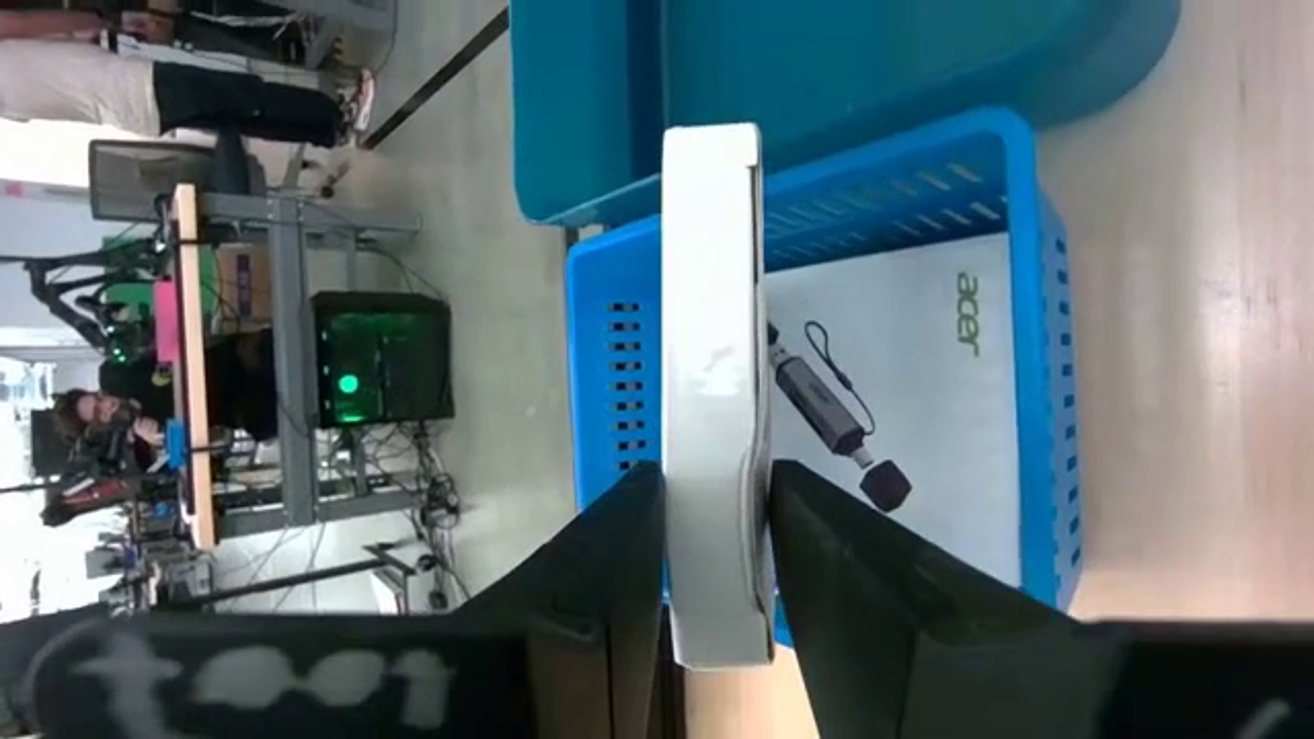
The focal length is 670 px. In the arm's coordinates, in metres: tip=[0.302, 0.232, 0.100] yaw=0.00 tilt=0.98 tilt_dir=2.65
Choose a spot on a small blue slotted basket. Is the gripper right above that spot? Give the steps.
Small blue slotted basket: at (965, 349)
Where the gripper would land: (976, 465)
Error right in the picture ≈ 0.002 m
Error up in the picture ≈ 0.027 m
Picture right, in the arm's axes = (cos(yaw), sin(yaw)) = (cos(0.00), sin(0.00)) = (1.000, 0.000)
Picture up, in the arm's axes = (-sin(yaw), cos(yaw)) = (0.000, 1.000)
Move = error right × picture right + error up × picture up = 0.002 × (1.000, 0.000) + 0.027 × (0.000, 1.000) = (0.002, 0.027) m
New position = tip + move = (0.302, 0.232) + (0.002, 0.027) = (0.304, 0.259) m
Distance to move = √(0.002² + 0.027²) = 0.027 m
Lined up (within 0.02 m)? 0.027 ≥ 0.02, so no
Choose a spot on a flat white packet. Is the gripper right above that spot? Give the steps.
Flat white packet: at (709, 370)
Where the gripper would land: (976, 465)
Error right in the picture ≈ 0.009 m (measured in the arm's xy plane; from this camera angle, the point appears left of the landing spot)
Error up in the picture ≈ 0.019 m
Picture right, in the arm's axes = (cos(yaw), sin(yaw)) = (cos(0.00), sin(0.00)) = (1.000, 0.000)
Picture up, in the arm's axes = (-sin(yaw), cos(yaw)) = (0.000, 1.000)
Move = error right × picture right + error up × picture up = 0.009 × (1.000, 0.000) + 0.019 × (0.000, 1.000) = (0.009, 0.019) m
New position = tip + move = (0.302, 0.232) + (0.009, 0.019) = (0.311, 0.251) m
Distance to move = √(0.009² + 0.019²) = 0.021 m
Lined up (within 0.02 m)? 0.021 ≥ 0.02, so no
